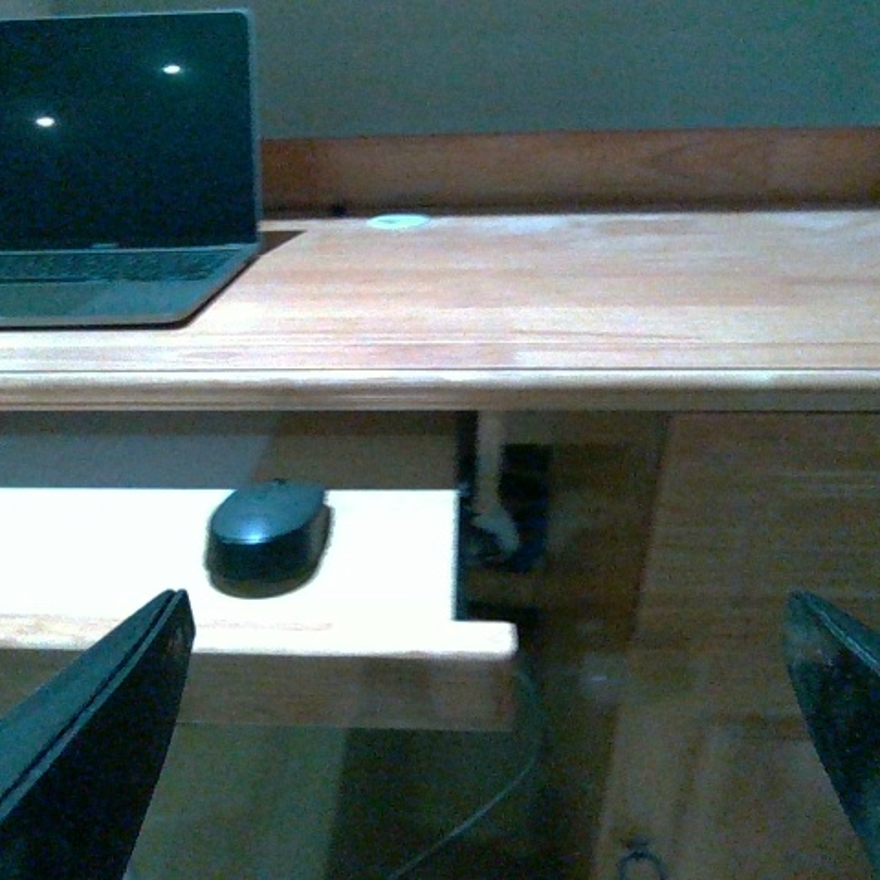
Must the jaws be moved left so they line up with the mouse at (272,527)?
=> Yes
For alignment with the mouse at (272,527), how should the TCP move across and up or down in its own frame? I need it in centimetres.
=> left 7.7 / down 14.7
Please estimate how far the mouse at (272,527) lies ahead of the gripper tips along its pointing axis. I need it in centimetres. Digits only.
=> 22.1
